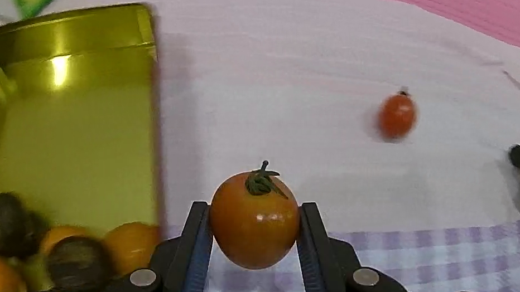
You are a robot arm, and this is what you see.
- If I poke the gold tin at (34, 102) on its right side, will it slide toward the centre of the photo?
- No.
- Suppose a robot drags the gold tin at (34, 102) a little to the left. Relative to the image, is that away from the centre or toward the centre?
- Away from the centre.
